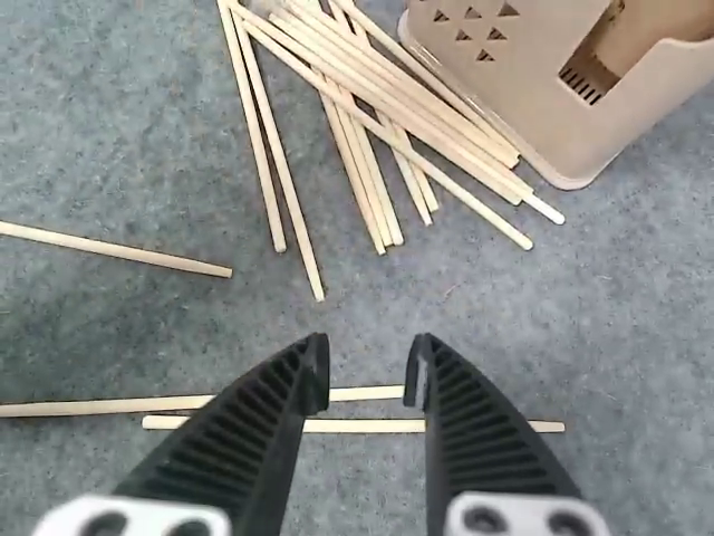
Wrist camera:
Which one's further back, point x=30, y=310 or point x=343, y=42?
Point x=343, y=42.

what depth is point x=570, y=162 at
Around 269 millimetres.

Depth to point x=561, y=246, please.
Around 277 millimetres.

